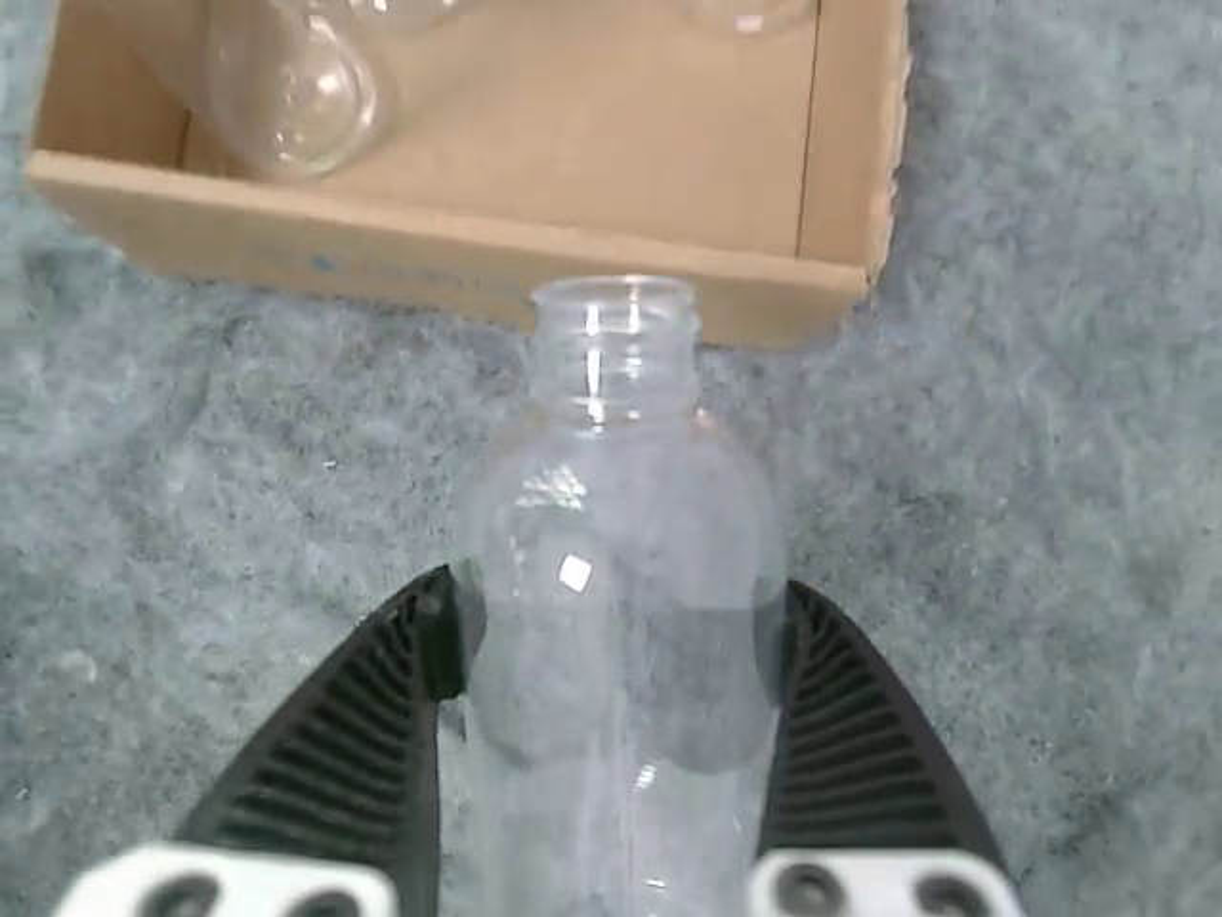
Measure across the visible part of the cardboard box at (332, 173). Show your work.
Real size ~ 15.8 cm
Edges: (29, 173), (892, 173)
Size in pixels = 892 - 29 = 863 px
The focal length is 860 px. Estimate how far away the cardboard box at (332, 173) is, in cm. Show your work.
Depth = focal length * real size / size in pixels = 860 * 15.8 / 863 = 15.7 cm
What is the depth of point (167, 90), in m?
0.197
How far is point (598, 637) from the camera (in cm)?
11.7
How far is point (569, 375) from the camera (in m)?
0.116
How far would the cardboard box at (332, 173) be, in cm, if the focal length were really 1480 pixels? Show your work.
Depth = focal length * real size / size in pixels = 1480 * 15.8 / 863 = 27.1 cm
